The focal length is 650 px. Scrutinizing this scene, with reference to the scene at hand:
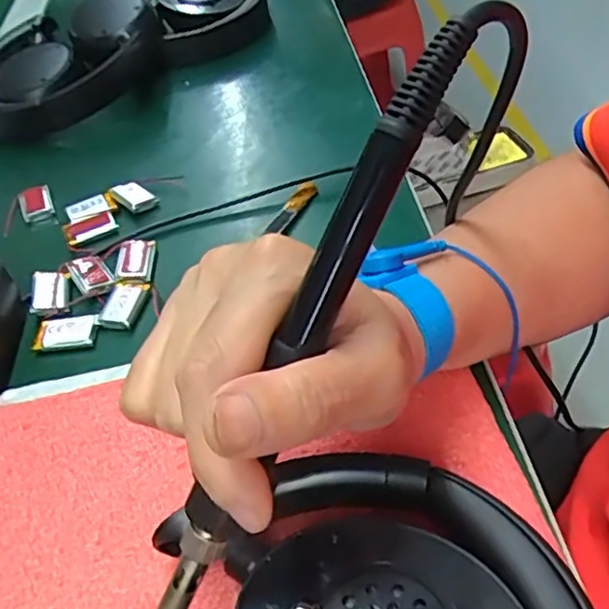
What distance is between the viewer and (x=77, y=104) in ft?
1.634

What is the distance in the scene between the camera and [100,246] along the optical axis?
406 millimetres

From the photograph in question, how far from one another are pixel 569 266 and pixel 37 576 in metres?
0.256

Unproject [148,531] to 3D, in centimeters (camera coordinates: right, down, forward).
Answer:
(-6.1, 8.9, 25.9)

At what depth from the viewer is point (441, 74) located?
0.159 m

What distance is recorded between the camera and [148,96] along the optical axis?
1.759 ft

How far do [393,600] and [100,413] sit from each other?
0.535 ft

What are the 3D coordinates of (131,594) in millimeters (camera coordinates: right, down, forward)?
(-63, 106, 242)

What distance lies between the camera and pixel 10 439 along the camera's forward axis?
296 mm

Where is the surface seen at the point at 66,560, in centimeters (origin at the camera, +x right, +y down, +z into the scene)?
(-9.2, 9.8, 25.5)

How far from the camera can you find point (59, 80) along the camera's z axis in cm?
52.4

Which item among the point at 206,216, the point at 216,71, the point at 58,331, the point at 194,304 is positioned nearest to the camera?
the point at 194,304

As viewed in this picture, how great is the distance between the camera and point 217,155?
1.491ft

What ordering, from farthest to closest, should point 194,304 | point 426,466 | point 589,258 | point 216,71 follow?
point 216,71 → point 589,258 → point 426,466 → point 194,304

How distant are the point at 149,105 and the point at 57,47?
0.091 metres

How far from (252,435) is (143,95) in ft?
1.472

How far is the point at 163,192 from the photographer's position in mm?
426

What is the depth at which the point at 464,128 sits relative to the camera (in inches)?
23.92

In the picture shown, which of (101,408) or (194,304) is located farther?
(101,408)

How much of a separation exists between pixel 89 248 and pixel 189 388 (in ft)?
0.876

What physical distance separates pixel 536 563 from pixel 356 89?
1.296ft

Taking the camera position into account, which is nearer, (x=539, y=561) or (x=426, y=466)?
(x=539, y=561)
